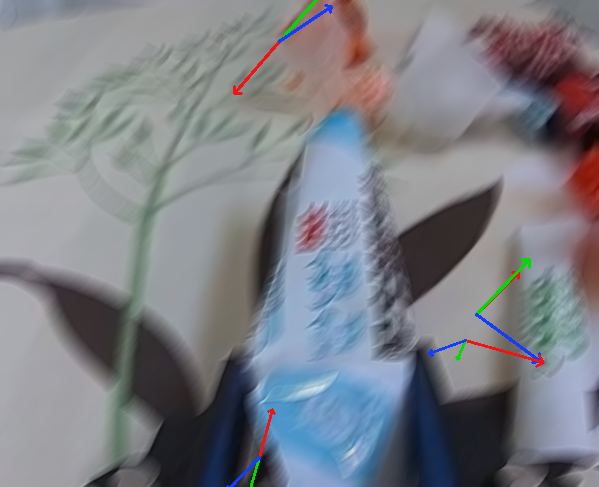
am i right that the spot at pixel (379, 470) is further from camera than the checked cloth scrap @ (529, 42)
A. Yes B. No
B
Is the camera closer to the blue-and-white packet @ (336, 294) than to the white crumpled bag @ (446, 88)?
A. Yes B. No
A
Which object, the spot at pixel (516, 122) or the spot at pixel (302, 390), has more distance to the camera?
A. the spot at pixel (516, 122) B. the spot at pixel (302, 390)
A
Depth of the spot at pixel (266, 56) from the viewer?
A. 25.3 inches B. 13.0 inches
B
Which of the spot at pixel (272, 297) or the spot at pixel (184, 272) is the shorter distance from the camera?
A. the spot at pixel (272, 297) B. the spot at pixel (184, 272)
A
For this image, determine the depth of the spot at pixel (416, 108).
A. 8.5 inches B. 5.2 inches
A
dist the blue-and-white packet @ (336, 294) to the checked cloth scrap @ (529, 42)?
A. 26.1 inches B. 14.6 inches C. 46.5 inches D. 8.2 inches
D
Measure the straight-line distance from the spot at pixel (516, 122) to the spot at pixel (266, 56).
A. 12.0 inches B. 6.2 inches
B
